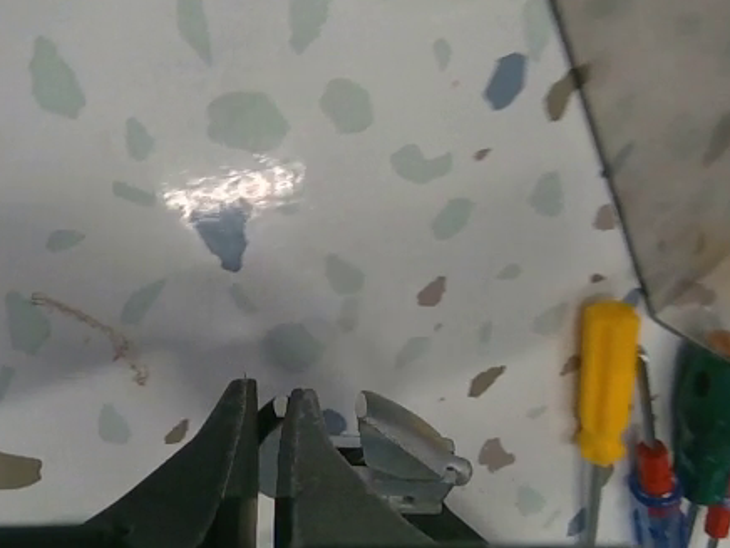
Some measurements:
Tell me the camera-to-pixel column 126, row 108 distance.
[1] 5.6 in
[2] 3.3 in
1
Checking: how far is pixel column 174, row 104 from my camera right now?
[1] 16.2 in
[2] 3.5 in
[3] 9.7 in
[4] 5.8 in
4
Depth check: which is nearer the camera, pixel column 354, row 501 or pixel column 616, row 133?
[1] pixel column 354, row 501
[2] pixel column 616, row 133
1
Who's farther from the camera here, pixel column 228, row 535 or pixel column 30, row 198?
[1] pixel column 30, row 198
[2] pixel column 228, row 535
1
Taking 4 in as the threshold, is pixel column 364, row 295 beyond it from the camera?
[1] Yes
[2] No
1
